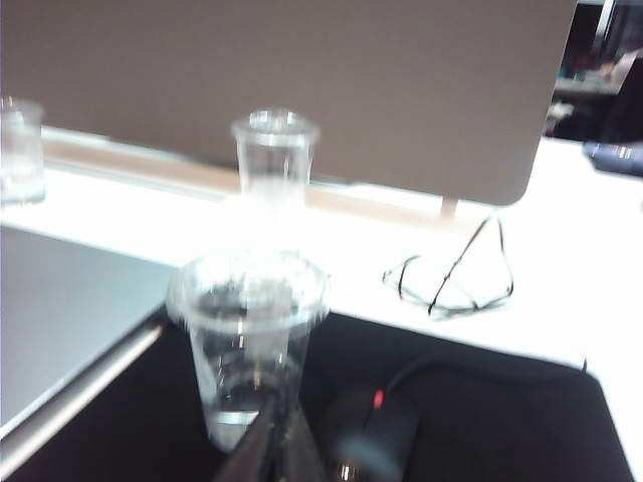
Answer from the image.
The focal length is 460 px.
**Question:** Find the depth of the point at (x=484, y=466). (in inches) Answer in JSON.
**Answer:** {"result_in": 11.6}

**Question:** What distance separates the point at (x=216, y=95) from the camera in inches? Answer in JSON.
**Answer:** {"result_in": 29.7}

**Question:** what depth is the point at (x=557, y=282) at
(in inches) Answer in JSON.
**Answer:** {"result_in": 21.1}

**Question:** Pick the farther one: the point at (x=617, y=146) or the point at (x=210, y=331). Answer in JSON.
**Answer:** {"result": "point at (x=617, y=146)"}

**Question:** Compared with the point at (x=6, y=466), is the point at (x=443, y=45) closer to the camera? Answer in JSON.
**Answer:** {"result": false}

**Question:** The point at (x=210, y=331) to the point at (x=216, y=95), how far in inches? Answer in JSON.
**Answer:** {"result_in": 23.7}

